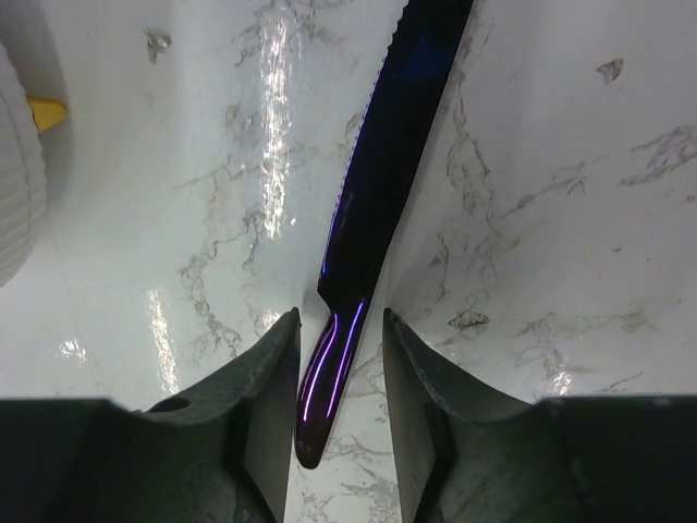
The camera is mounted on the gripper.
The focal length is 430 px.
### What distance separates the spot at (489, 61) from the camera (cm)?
10.5 cm

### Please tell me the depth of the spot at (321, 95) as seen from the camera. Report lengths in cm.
11.7 cm

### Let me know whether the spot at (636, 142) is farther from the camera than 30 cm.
no

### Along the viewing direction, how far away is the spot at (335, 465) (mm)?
203 mm

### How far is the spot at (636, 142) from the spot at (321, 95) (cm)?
8.3 cm

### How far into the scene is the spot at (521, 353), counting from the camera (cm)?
14.8 cm

